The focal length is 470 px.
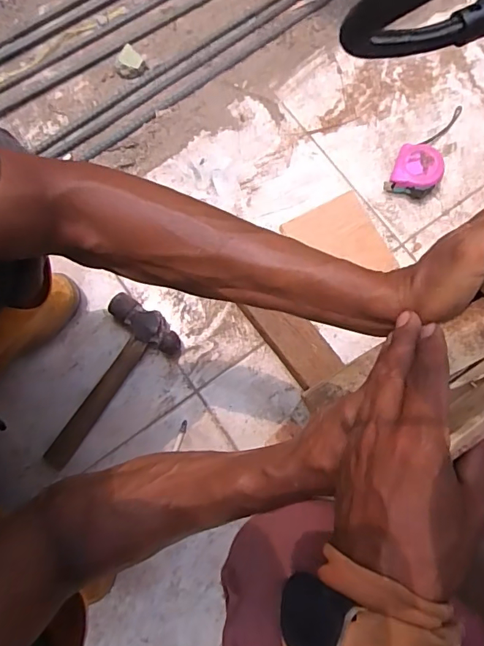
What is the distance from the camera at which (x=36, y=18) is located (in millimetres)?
870

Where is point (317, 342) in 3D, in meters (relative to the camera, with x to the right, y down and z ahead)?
(0.107, 0.028, 0.671)

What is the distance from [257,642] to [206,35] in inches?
36.03

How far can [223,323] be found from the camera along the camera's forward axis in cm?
72.9

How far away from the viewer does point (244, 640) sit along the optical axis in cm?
31.7

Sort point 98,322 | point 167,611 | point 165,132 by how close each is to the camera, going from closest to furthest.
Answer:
point 167,611, point 98,322, point 165,132

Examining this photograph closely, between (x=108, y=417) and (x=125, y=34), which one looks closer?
(x=108, y=417)

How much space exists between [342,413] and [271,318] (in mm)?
364

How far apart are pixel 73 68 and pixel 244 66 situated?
30.5 centimetres

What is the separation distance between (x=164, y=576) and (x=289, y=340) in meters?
0.365

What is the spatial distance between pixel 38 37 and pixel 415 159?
70.7cm

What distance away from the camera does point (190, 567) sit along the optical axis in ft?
2.124

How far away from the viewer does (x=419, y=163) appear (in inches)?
29.60

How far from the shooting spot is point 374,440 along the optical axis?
0.802ft

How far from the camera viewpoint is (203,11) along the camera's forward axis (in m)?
0.867

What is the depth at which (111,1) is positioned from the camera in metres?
0.868

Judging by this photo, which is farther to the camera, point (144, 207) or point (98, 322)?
point (98, 322)

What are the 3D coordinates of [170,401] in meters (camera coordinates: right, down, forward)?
(-0.108, 0.117, 0.704)

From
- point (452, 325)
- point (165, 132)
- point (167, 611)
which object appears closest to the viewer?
point (452, 325)

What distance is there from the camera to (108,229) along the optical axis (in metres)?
0.326

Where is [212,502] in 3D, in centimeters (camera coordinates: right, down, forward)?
(-2.3, 13.6, 35.8)

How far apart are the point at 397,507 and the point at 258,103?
77.1 cm

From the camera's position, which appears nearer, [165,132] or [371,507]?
[371,507]
